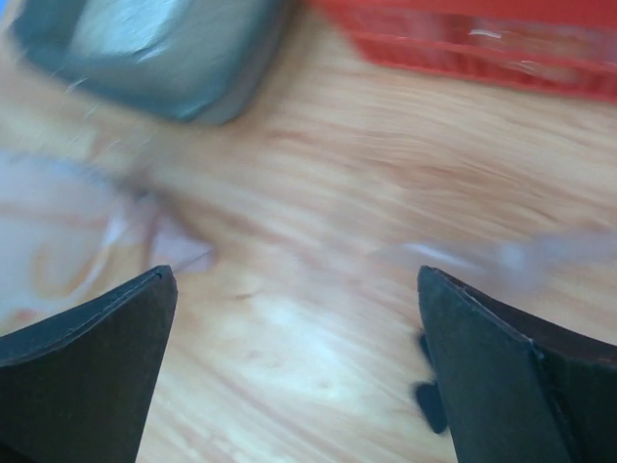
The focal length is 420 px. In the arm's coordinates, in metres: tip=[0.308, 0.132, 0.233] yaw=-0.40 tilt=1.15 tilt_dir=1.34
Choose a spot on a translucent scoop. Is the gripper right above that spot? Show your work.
Translucent scoop: at (505, 268)
Going straight down, the gripper lands at: (388, 307)
Offset right in the picture ≈ 0.091 m
Offset up in the picture ≈ 0.028 m
Picture right, in the arm's axes = (cos(yaw), sin(yaw)) = (cos(-0.40), sin(-0.40)) = (0.921, -0.389)
Picture up, in the arm's axes = (-sin(yaw), cos(yaw)) = (0.389, 0.921)
Move = offset right · picture right + offset up · picture up = 0.091 · (0.921, -0.389) + 0.028 · (0.389, 0.921) = (0.095, -0.010) m
Target = tip + move = (0.308, 0.132) + (0.095, -0.010) = (0.403, 0.122) m
Distance to move = √(0.095² + (-0.010)²) = 0.096 m
Lined up (within 0.02 m)? 0.096 ≥ 0.02, so no
